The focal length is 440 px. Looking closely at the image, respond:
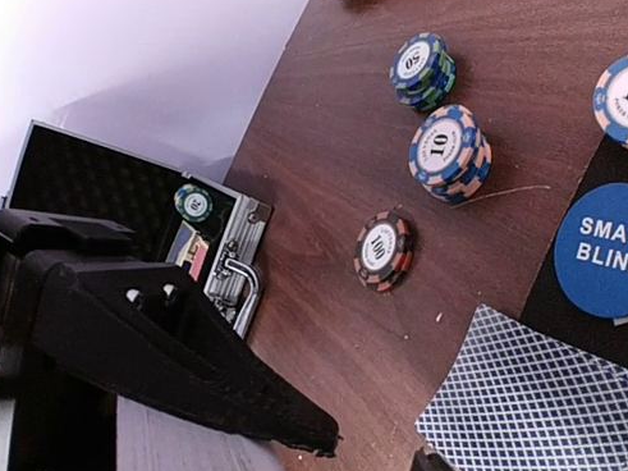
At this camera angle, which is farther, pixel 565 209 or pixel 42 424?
pixel 565 209

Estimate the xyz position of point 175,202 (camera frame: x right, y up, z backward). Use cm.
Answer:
(-17.1, 4.1, -52.1)

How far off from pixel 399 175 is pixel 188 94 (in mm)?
366

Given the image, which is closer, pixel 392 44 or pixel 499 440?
pixel 499 440

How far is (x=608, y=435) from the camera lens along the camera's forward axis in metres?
0.11

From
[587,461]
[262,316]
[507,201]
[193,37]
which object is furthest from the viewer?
[193,37]

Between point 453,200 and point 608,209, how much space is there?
8.1 centimetres

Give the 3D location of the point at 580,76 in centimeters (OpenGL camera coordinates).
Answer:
(11.9, 7.1, -16.0)

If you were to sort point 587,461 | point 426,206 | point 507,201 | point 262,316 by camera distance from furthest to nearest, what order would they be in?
1. point 262,316
2. point 426,206
3. point 507,201
4. point 587,461

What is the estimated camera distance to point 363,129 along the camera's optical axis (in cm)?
29.2

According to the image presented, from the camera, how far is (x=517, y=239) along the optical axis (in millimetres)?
171

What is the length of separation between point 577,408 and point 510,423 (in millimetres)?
28

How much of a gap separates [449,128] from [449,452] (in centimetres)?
14.4

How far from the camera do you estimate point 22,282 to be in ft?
0.28

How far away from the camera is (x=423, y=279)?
0.21m

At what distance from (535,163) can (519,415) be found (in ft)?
0.35

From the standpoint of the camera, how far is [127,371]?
86 millimetres

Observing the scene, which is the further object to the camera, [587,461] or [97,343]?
[587,461]

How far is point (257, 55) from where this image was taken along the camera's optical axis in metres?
0.53

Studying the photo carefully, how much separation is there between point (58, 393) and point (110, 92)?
0.46 metres

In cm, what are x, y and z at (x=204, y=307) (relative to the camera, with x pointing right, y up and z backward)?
(-3.4, -2.2, -12.9)

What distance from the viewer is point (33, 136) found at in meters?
0.41

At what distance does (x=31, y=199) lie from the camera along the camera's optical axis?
0.43 m
